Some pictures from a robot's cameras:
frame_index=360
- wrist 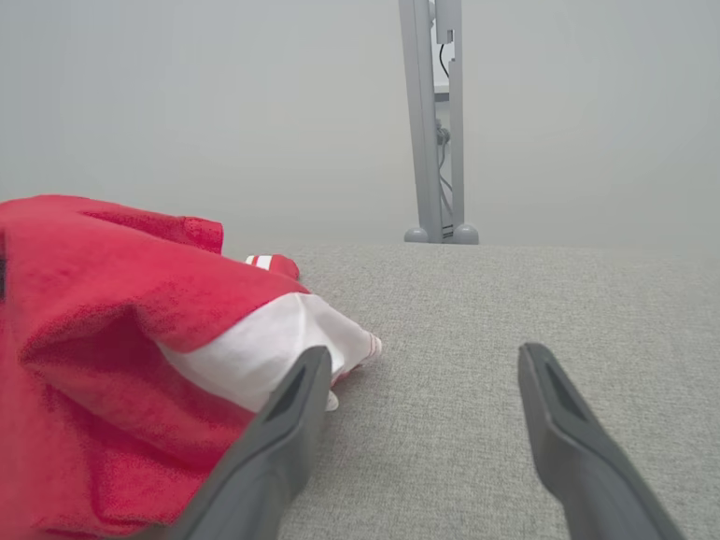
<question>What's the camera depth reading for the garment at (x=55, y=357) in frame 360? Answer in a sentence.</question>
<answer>Measured from the camera, the garment at (x=55, y=357) in frame 360 is 5.1 in away.</answer>
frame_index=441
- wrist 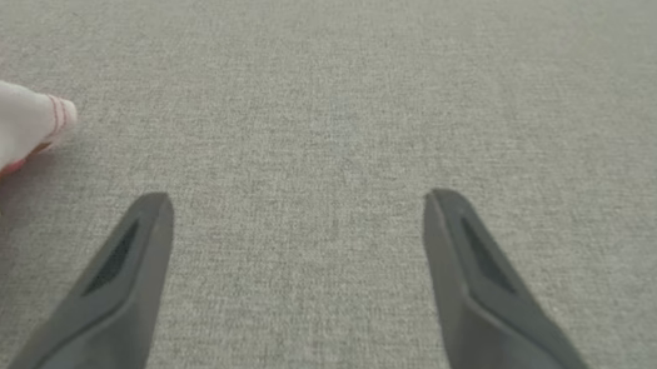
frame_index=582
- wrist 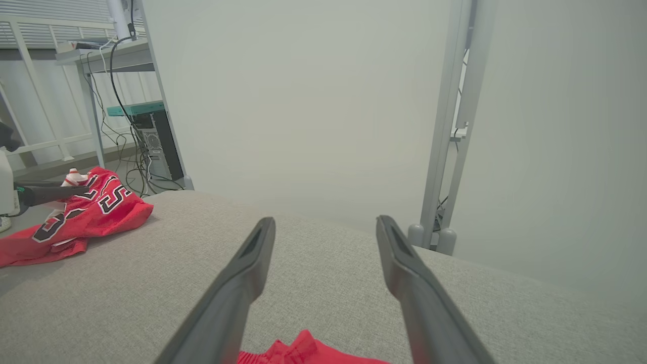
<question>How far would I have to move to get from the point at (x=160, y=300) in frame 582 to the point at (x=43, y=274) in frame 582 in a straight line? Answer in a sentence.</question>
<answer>The distance separating the point at (x=160, y=300) in frame 582 and the point at (x=43, y=274) in frame 582 is roughly 7.7 in.</answer>
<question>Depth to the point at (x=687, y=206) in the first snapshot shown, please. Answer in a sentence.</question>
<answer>The distance from the camera to the point at (x=687, y=206) in the first snapshot shown is 22.5 in.</answer>
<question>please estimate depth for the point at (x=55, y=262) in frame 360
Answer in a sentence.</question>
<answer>Looking through the camera, the point at (x=55, y=262) in frame 360 is about 5.3 in away.</answer>
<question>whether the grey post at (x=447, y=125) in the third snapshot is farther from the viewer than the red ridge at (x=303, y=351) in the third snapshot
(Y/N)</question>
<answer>Y.</answer>
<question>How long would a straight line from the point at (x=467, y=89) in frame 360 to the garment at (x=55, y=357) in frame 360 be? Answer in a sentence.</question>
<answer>The real-world distance between the point at (x=467, y=89) in frame 360 and the garment at (x=55, y=357) in frame 360 is approximately 22.1 in.</answer>
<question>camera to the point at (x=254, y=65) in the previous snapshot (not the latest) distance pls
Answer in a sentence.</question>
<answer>Looking through the camera, the point at (x=254, y=65) in the previous snapshot (not the latest) is about 10.5 in away.</answer>
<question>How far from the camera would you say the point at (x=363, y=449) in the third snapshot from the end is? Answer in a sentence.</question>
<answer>The depth at the point at (x=363, y=449) in the third snapshot from the end is 8.3 in.</answer>
